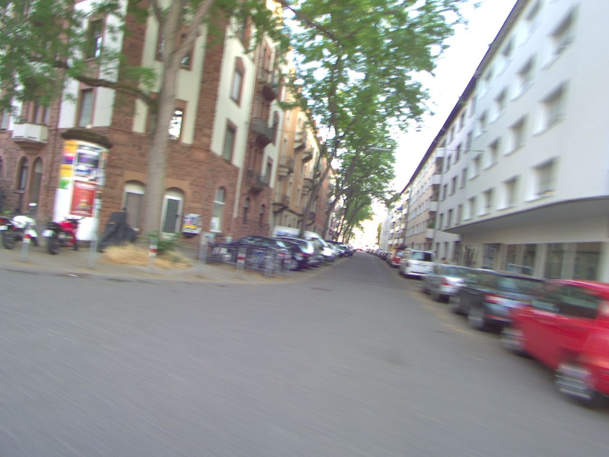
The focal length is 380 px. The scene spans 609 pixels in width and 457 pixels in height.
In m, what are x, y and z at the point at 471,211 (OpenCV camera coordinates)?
(11.57, -1.15, 25.99)

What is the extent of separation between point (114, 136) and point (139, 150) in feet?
4.16

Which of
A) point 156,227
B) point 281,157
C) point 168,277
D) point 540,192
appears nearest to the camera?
point 168,277

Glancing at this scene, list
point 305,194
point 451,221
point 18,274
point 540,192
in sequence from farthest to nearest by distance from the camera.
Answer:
point 305,194, point 451,221, point 540,192, point 18,274

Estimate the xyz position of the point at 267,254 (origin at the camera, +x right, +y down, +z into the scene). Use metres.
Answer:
(-1.68, 1.13, 17.23)

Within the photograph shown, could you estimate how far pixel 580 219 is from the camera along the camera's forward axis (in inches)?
471

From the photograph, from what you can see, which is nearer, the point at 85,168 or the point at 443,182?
the point at 85,168

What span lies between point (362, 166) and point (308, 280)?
99.7ft

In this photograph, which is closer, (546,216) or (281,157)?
(546,216)

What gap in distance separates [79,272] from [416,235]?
161 ft

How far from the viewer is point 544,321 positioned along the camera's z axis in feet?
19.0

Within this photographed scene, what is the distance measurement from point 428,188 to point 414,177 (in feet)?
64.5

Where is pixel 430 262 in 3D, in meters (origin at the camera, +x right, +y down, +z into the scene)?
(8.23, 2.15, 24.47)

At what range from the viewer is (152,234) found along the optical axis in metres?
13.1

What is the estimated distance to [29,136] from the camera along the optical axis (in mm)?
21833

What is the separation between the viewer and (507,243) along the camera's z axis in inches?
709

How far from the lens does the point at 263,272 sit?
51.9ft

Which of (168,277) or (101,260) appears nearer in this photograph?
(168,277)

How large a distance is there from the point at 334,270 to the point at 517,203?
11573mm

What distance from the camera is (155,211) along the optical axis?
1307 cm

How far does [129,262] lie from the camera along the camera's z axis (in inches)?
468

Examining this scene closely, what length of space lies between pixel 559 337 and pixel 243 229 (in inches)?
959

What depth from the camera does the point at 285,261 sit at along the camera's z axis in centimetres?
1536
